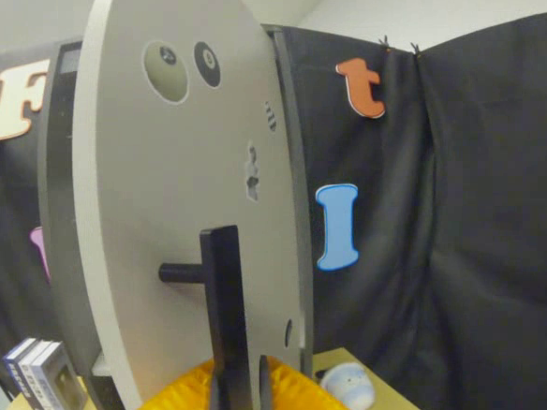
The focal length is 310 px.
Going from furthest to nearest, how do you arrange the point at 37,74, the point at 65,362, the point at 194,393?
the point at 37,74 → the point at 65,362 → the point at 194,393

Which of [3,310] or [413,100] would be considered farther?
[413,100]

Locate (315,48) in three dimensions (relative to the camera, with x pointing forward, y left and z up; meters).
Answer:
(0.956, -0.159, 0.645)

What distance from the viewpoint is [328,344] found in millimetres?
940

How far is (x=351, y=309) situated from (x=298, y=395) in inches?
37.39

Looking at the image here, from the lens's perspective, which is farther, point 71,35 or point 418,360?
point 418,360

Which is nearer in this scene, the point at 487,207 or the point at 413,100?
the point at 487,207

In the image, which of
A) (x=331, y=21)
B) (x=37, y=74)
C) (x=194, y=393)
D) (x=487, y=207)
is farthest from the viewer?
(x=331, y=21)

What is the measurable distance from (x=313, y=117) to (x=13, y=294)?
111.2 centimetres

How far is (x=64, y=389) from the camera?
18.64 inches

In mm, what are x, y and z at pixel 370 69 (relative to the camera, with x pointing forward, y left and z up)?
(994, -363, 579)

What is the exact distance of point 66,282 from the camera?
336 millimetres

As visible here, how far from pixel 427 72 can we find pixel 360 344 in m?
1.216

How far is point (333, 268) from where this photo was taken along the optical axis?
95.0 centimetres

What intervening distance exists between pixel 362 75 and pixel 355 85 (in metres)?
0.064

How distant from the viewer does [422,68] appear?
1.015m

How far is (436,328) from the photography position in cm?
94.1

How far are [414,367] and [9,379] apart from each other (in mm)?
1532

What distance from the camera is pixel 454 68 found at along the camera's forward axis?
888mm

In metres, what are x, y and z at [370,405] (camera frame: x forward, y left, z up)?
(0.554, -0.249, -0.533)

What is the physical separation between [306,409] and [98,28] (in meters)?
0.192

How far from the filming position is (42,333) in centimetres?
63.5

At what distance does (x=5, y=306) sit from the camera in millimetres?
598
